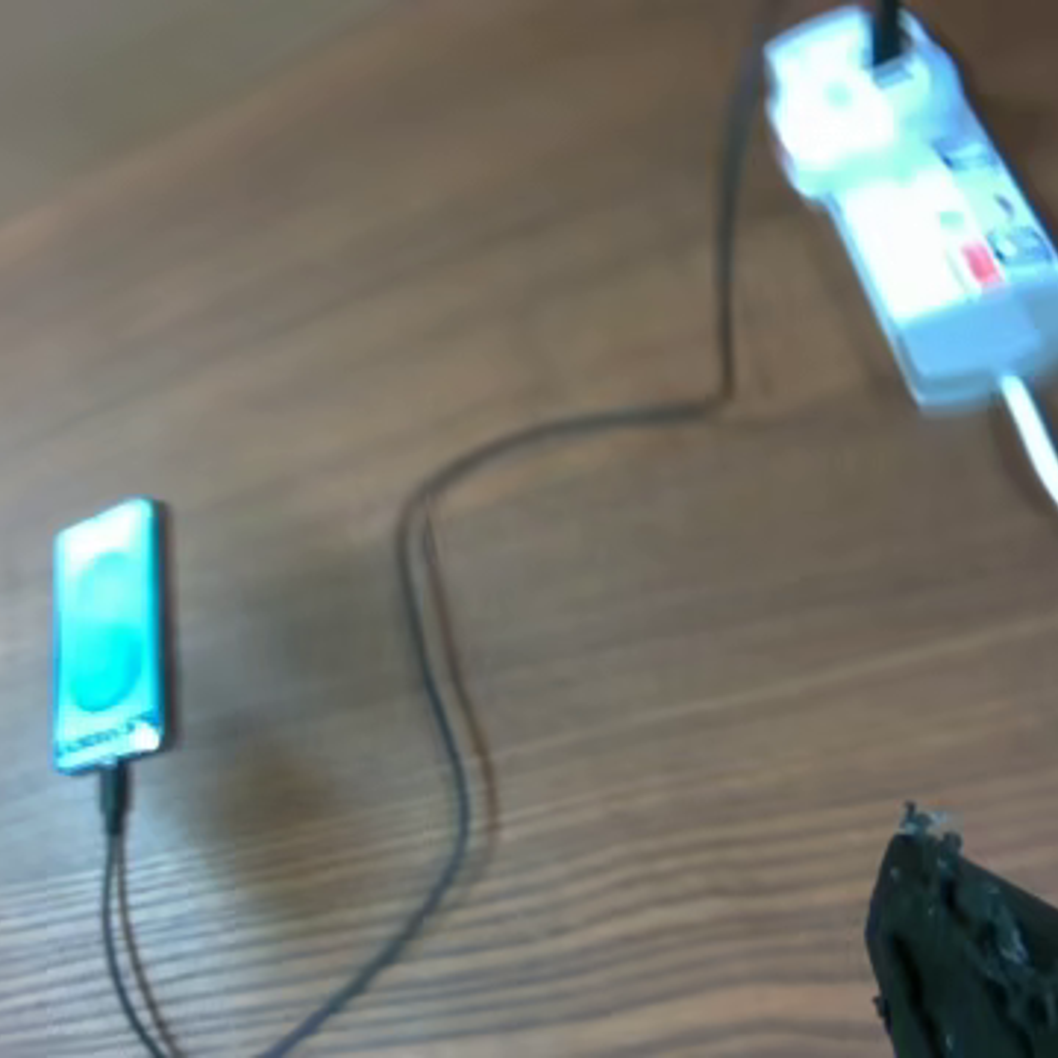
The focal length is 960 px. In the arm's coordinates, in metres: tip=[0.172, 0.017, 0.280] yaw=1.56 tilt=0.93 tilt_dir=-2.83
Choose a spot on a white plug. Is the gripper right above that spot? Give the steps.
White plug: at (889, 157)
Where the gripper would land: (732, 942)
Offset right in the picture ≈ 0.105 m
Offset up in the picture ≈ 0.301 m
Picture right, in the arm's axes = (cos(yaw), sin(yaw)) = (cos(1.56), sin(1.56)) = (0.011, 1.000)
Picture up, in the arm's axes = (-sin(yaw), cos(yaw)) = (-1.000, 0.011)
Move = offset right × picture right + offset up × picture up = 0.105 × (0.011, 1.000) + 0.301 × (-1.000, 0.011) = (-0.300, 0.108) m
Goal = tip + move = (0.172, 0.017) + (-0.300, 0.108) = (-0.128, 0.125) m
Distance to move = √((-0.300)² + 0.108²) = 0.319 m
Lined up (within 0.02 m)? 0.319 ≥ 0.02, so no
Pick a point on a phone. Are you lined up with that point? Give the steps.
Phone: at (113, 645)
Where the gripper would land: (732, 942)
Offset right in the picture ≈ -0.300 m
Offset up in the picture ≈ 0.145 m
Picture right, in the arm's axes = (cos(yaw), sin(yaw)) = (cos(1.56), sin(1.56)) = (0.011, 1.000)
Picture up, in the arm's axes = (-sin(yaw), cos(yaw)) = (-1.000, 0.011)
Move = offset right × picture right + offset up × picture up = -0.300 × (0.011, 1.000) + 0.145 × (-1.000, 0.011) = (-0.148, -0.298) m
Goal = tip + move = (0.172, 0.017) + (-0.148, -0.298) = (0.024, -0.281) m
Distance to move = √((-0.148)² + (-0.298)²) = 0.333 m
Lined up (within 0.02 m)? 0.333 ≥ 0.02, so no
